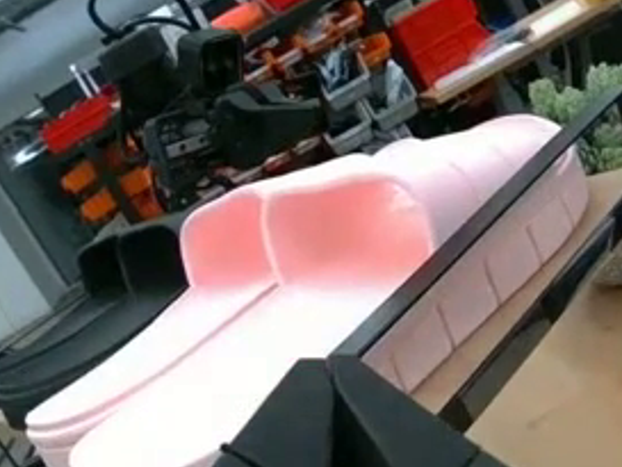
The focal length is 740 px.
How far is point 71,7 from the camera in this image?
509.8 cm

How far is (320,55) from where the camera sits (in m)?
2.264

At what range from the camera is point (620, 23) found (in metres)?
2.714

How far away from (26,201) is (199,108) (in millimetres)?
4944

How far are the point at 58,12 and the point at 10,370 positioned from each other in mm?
5201

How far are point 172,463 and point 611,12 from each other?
2.403 meters

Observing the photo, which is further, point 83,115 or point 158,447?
point 83,115

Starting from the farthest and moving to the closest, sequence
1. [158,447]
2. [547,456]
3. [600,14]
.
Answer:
1. [600,14]
2. [547,456]
3. [158,447]

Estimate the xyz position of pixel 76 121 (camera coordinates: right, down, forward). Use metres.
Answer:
(-0.864, -0.407, 2.636)

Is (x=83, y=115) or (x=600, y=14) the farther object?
(x=83, y=115)

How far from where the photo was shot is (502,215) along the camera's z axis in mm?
244

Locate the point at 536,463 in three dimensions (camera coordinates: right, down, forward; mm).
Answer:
(124, 128, 411)

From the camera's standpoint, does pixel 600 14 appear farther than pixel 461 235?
Yes

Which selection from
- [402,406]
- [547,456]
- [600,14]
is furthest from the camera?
[600,14]

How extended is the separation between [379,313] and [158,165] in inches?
15.15

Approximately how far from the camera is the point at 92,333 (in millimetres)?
416

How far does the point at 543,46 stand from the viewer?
2.286m

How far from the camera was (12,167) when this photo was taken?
16.748 ft

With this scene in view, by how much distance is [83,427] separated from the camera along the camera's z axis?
0.268 m

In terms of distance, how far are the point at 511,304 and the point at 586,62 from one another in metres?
2.937

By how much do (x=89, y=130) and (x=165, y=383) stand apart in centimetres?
249.3

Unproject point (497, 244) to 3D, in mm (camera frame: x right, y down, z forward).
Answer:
(59, 4, 240)

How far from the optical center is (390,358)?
0.206 m
